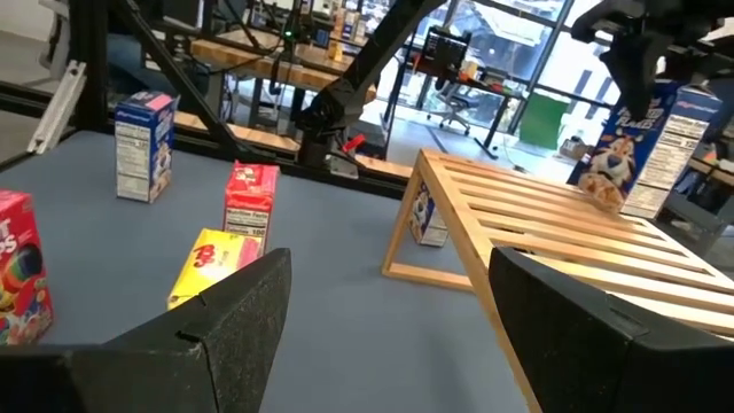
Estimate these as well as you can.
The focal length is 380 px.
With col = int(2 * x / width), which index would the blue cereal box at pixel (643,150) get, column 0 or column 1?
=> Column 1
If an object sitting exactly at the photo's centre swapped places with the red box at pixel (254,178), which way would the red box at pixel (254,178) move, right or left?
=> Right
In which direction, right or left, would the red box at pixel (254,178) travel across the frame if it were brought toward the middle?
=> Right
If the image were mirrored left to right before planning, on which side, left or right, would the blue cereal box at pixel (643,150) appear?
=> Left
